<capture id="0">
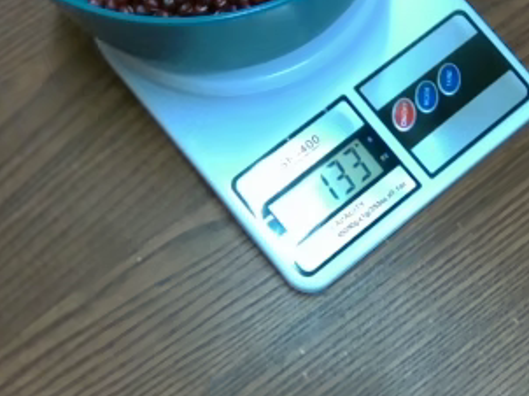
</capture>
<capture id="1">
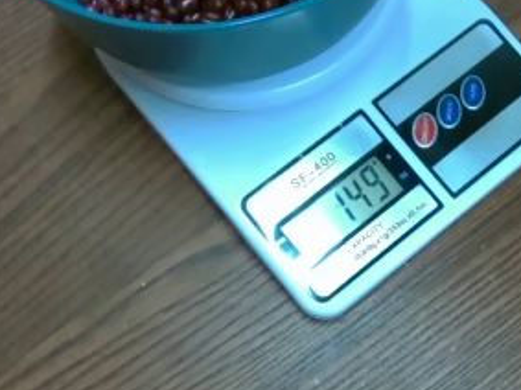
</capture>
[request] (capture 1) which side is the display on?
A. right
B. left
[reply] A
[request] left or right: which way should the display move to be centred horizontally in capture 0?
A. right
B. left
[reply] B
